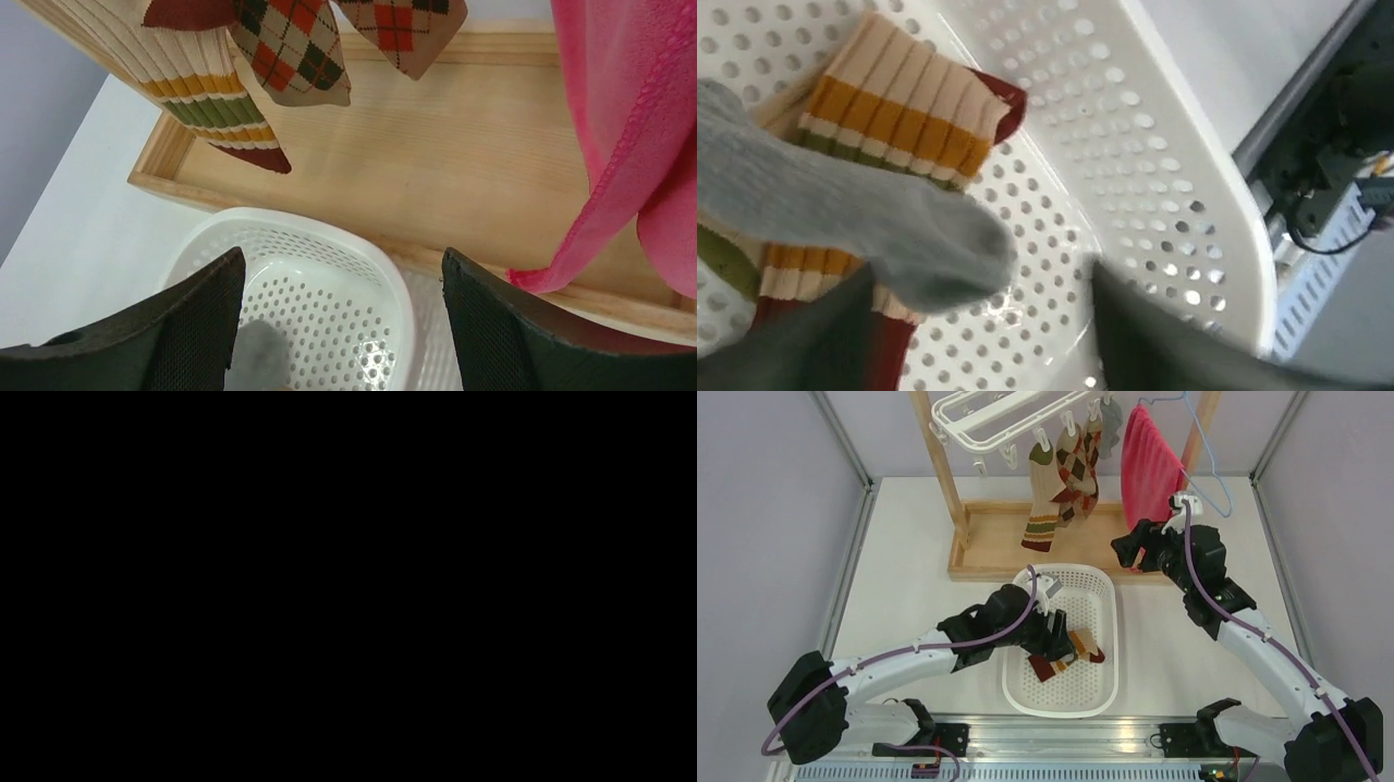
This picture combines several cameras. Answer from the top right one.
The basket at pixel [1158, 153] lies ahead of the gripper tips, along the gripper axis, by 8.5 cm.
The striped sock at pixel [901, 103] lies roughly 9.4 cm from the fingertips.
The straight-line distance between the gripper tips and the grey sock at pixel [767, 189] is 7.8 cm.
